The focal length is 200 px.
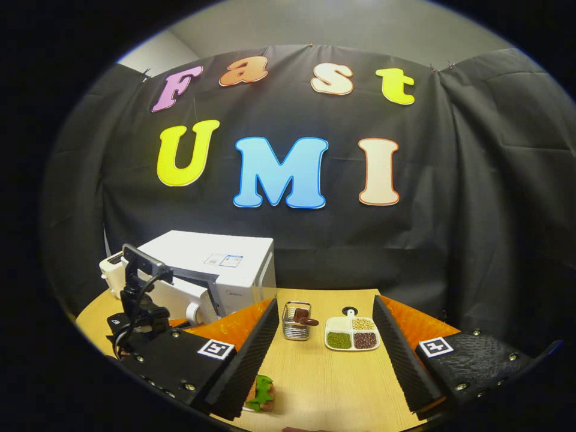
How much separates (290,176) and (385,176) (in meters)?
0.349

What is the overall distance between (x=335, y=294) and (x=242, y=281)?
42.0 centimetres

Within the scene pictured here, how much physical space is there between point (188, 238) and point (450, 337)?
0.681 metres

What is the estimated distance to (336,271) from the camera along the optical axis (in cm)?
67.6

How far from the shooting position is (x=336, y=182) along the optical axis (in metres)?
0.646

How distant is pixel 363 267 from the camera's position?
0.663 meters

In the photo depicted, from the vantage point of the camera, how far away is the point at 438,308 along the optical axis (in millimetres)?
565

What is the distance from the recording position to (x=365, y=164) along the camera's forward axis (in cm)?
62.9

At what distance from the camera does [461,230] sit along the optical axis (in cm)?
52.1

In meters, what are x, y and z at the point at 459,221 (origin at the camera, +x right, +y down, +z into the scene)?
(0.671, 0.022, 0.533)

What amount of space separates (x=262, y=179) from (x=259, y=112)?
0.307 m

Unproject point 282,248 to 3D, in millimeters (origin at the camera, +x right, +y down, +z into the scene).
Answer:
(-21, 134, 686)

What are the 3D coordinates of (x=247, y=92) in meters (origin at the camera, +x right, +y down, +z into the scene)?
(-0.200, -0.574, 0.623)

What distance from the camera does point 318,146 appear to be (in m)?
0.637

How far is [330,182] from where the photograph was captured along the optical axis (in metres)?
0.648

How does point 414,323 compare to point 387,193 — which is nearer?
point 414,323

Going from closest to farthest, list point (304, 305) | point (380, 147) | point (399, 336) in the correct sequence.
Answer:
point (399, 336)
point (304, 305)
point (380, 147)

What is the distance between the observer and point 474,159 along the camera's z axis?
0.446 m

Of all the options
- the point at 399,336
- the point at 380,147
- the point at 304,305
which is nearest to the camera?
the point at 399,336

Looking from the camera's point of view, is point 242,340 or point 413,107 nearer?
point 242,340

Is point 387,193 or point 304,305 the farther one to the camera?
point 387,193

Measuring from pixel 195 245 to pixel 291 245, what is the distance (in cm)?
33.5

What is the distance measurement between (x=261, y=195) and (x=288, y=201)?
101 mm
